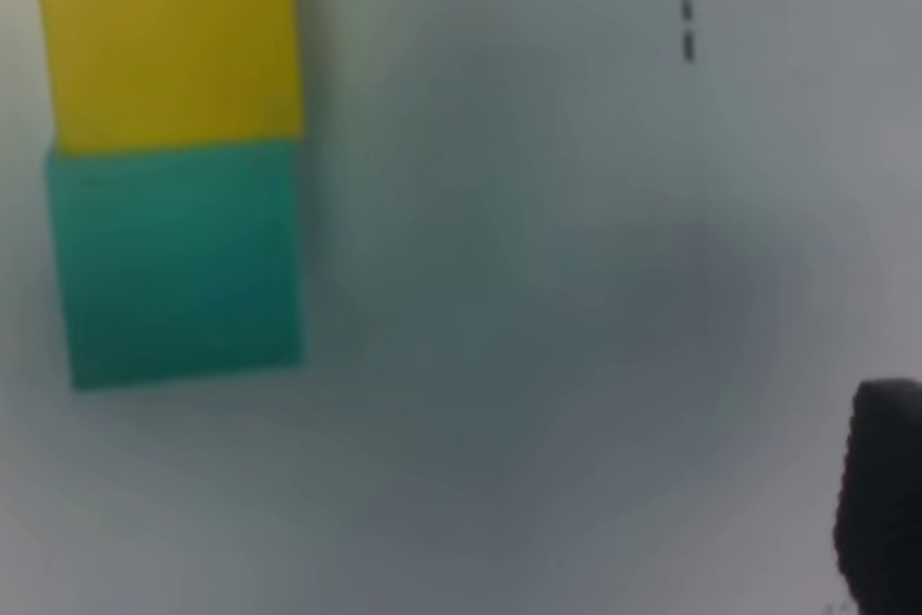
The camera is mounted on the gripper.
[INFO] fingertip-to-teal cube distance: 8.5 cm
